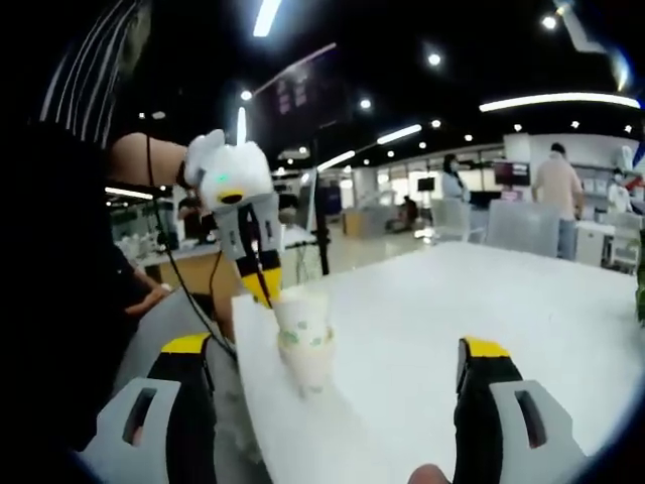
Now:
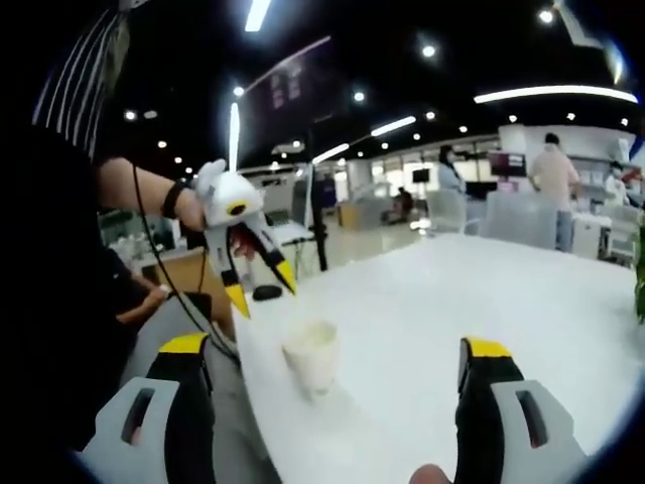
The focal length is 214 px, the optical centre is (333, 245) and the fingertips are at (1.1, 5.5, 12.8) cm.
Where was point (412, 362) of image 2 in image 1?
[410, 364]
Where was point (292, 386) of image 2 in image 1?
[287, 383]
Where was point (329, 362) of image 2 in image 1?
[324, 360]
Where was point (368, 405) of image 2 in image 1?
[363, 406]
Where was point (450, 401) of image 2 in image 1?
[449, 402]
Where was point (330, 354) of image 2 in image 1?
[326, 353]
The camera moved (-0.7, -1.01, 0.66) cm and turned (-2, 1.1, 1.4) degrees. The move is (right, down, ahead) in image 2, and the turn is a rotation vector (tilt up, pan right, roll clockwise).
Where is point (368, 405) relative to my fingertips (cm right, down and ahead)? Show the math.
Match in image 1: (363, 406)
Lens distortion: too large to triangulate
Depth by eye ≈ 23.3 cm
Right of the camera ≈ 4.9 cm
Down from the camera ≈ 22.3 cm
Offset = (right, down, depth) - fingertips = (4.9, 22.3, 23.3) - (1.1, 5.5, 12.8) = (3.8, 16.8, 10.5) cm
Would the fingertips close on that exact spot? no
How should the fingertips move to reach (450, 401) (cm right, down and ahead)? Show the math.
Match in image 1: (449, 402)
Lens distortion: too large to triangulate
Depth by eye ≈ 20.2 cm
Right of the camera ≈ 16.2 cm
Down from the camera ≈ 21.6 cm
Offset = (right, down, depth) - fingertips = (16.2, 21.6, 20.2) - (1.1, 5.5, 12.8) = (15.1, 16.1, 7.4) cm
Would the fingertips close on that exact spot? no
